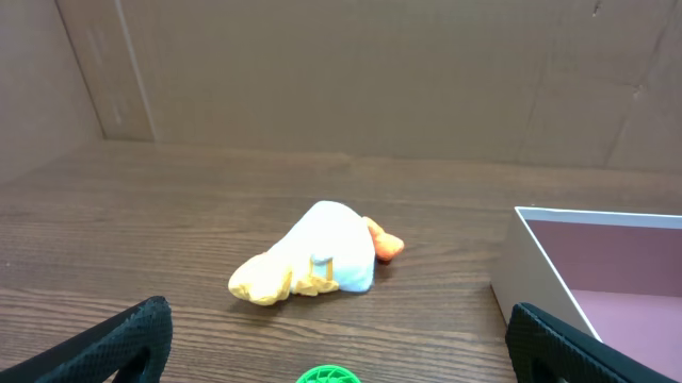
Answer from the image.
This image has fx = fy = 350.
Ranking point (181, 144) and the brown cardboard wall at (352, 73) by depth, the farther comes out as point (181, 144).
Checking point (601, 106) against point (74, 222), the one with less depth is point (74, 222).
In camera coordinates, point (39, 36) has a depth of 52.9cm.
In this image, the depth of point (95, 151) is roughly 61.4cm.
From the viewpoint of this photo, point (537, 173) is 56.3cm away.
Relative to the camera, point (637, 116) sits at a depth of 53.6cm.
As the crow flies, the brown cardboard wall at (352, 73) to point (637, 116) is 45.2cm.
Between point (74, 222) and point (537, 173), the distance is 67.0cm.
